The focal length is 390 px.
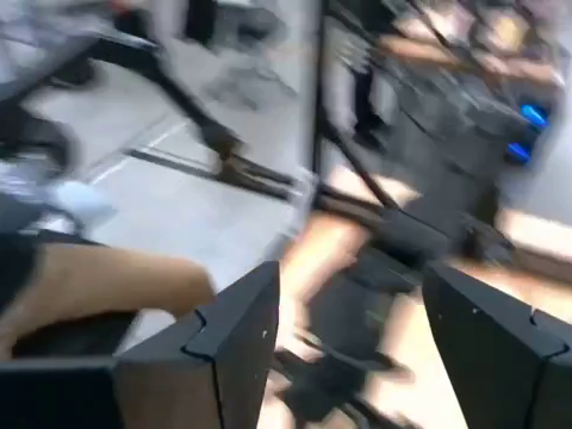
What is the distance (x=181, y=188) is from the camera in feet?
7.516

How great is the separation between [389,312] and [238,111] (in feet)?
9.134

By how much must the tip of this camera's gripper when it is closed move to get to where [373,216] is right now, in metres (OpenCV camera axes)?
(0.180, -0.014, 0.759)

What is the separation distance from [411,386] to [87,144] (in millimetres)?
2650

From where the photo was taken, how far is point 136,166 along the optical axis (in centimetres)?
247.1

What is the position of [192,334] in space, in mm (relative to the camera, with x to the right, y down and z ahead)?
(-15, 20, 67)

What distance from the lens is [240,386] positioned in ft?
0.230

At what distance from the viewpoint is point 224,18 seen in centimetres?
274.6

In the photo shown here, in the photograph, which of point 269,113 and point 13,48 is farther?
point 13,48

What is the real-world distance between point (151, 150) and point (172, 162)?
20.1 centimetres

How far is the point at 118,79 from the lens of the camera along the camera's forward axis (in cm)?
343.5

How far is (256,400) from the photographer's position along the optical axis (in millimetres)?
82

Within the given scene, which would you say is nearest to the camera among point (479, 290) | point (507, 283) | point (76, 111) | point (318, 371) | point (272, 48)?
point (479, 290)

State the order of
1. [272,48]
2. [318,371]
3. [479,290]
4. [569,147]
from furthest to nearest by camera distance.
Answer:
[272,48] → [569,147] → [318,371] → [479,290]

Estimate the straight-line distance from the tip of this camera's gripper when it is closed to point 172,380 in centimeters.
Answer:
7.1

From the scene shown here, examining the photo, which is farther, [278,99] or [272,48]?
[272,48]

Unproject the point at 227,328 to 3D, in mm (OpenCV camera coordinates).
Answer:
(-10, 19, 67)

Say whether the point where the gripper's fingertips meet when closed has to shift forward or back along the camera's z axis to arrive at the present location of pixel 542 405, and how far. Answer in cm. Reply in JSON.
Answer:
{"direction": "back", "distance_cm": 5.2}

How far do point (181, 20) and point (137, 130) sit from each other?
81.5 cm

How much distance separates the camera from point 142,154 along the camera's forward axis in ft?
8.453

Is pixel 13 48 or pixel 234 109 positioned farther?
pixel 13 48

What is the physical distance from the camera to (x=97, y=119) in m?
2.901

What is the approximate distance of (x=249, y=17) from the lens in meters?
2.814

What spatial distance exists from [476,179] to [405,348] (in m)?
0.342

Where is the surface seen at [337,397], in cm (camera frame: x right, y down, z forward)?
(4.8, 16.8, 35.1)

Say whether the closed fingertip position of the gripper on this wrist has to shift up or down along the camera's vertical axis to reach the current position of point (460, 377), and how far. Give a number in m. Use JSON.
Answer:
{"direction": "down", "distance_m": 0.018}
